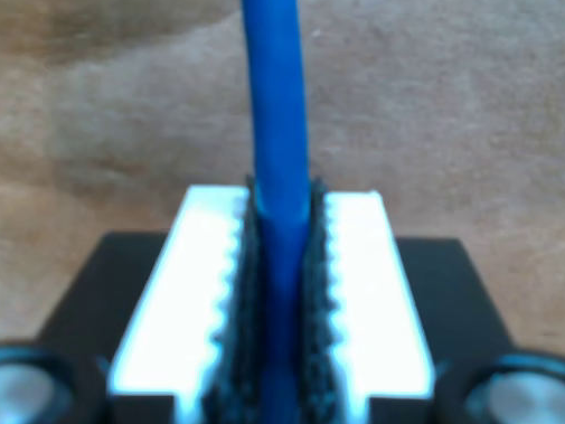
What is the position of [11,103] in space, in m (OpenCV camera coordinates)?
(-0.040, -0.016, 0.104)

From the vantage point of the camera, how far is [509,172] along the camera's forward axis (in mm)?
99

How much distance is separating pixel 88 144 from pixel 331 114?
0.037 meters

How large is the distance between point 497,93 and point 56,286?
0.075 metres

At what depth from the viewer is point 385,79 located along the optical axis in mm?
96

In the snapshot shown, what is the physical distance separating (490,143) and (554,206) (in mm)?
14

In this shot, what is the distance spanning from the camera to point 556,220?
0.332 feet

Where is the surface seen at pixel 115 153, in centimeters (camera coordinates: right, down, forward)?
(-2.5, -0.9, 10.5)

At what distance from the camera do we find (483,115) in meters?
0.097

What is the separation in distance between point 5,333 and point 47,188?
0.088 ft

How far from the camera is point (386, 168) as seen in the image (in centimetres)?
10.1

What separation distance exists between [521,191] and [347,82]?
0.031 metres

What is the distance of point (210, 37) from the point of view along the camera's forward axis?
97mm

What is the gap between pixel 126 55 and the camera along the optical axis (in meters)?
0.099

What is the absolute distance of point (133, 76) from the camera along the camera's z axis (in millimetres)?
100

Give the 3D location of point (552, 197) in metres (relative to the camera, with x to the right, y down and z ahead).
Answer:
(0.040, -0.002, 0.100)

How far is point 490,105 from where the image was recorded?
0.316ft

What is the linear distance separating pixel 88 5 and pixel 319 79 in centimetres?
3.4
